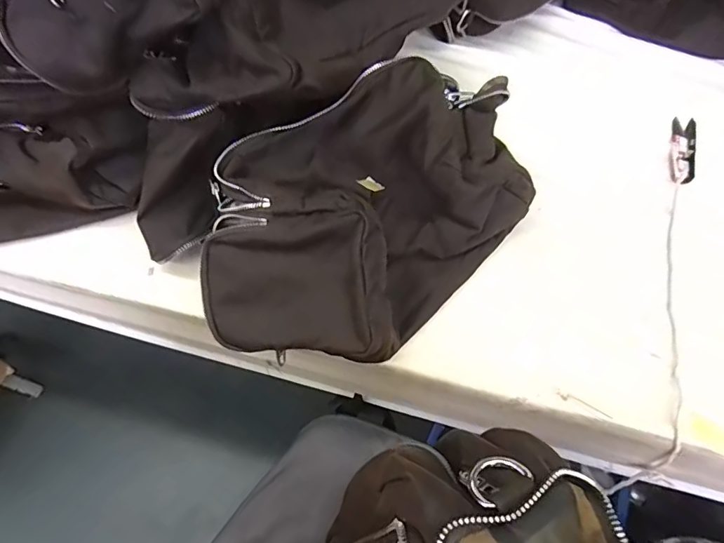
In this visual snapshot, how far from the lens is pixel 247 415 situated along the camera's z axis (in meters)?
1.16

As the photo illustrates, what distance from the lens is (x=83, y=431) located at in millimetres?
1067

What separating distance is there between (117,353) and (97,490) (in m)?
0.33

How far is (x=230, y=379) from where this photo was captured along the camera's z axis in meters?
1.15

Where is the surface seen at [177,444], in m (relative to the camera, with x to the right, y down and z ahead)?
(-0.454, 0.425, 1.129)

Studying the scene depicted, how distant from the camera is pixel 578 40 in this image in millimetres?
582

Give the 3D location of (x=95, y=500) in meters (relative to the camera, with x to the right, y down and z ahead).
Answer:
(-0.619, 0.533, 1.069)

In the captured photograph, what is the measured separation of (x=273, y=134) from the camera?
0.38 m

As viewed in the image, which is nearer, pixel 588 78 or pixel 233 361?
pixel 233 361

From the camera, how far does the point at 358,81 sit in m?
0.38

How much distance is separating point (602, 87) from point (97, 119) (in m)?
0.54

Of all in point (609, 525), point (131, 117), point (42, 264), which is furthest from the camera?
point (42, 264)

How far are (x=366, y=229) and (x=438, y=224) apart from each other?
9.4cm

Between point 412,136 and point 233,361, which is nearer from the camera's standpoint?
point 412,136

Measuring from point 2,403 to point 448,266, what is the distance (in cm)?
107.5

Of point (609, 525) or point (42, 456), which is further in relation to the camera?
point (42, 456)

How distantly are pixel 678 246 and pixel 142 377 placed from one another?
108.2 cm

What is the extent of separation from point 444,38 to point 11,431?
3.807 ft

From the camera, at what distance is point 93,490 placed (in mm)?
1069

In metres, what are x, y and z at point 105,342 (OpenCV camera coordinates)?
(-0.579, 0.161, 1.038)

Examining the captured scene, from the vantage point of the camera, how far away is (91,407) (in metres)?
1.06

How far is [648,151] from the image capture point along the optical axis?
18.41 inches

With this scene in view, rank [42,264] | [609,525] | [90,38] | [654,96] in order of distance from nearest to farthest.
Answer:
[609,525] < [90,38] < [42,264] < [654,96]
